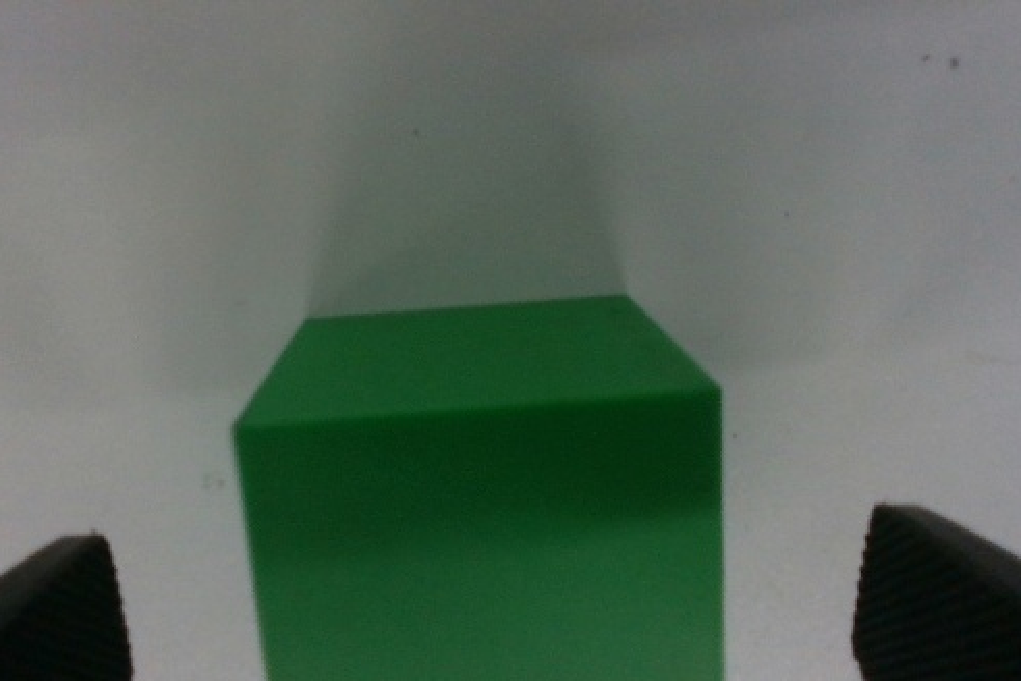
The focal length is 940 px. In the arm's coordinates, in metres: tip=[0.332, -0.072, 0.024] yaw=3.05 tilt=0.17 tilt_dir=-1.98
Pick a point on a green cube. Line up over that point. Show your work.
Green cube: at (476, 443)
Where the gripper would land: (504, 631)
Offset right in the picture ≈ -0.006 m
Offset up in the picture ≈ 0.031 m
Picture right, in the arm's axes = (cos(yaw), sin(yaw)) = (cos(3.05), sin(3.05)) = (-0.996, 0.091)
Picture up, in the arm's axes = (-sin(yaw), cos(yaw)) = (-0.091, -0.996)
Move = offset right × picture right + offset up × picture up = -0.006 × (-0.996, 0.091) + 0.031 × (-0.091, -0.996) = (0.003, -0.031) m
Target = tip + move = (0.332, -0.072) + (0.003, -0.031) = (0.335, -0.103) m
Length of the move = √(0.003² + (-0.031)²) = 0.031 m
Already lined up (within 0.02 m)? 0.031 ≥ 0.02, so no
